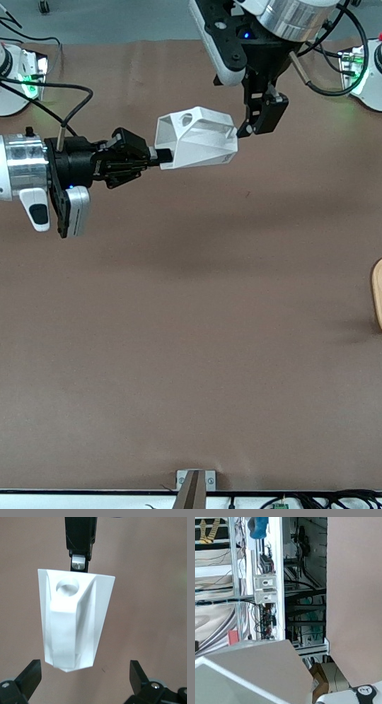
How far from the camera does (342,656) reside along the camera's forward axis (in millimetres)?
1454

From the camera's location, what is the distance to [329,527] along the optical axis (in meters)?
1.437

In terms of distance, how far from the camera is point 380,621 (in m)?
1.048

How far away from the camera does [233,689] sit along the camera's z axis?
208 mm

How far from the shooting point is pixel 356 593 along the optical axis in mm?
1225

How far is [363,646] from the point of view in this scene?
4.009ft

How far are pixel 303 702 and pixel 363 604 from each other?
1.049 meters

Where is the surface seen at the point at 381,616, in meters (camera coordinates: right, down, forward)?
(0.289, 0.019, 1.045)

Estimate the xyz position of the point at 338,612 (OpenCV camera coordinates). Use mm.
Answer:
(214, 8, 1459)

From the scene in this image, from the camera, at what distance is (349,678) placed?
1409 millimetres

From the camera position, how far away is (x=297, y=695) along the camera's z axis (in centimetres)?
16.6

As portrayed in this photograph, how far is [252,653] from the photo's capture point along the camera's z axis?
0.193 meters

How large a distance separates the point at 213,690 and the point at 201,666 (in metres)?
0.021

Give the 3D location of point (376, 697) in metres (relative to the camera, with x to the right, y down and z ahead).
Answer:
(0.243, 0.241, 0.931)
